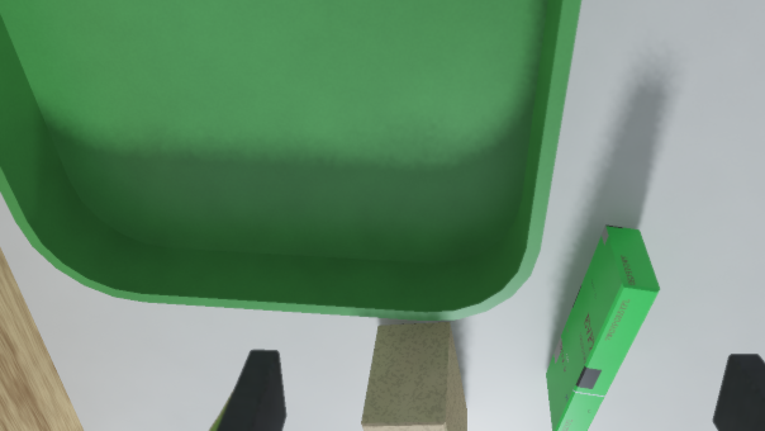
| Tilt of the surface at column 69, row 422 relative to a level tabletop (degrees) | 90 degrees |
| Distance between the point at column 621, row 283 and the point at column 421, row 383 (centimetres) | 8 cm |
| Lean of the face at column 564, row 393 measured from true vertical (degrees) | 1 degree |
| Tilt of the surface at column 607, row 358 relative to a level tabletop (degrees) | 0 degrees |
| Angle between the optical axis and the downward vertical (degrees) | 38 degrees |
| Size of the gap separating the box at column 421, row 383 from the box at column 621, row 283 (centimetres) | 4 cm |
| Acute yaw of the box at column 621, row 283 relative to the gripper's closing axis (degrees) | 83 degrees |
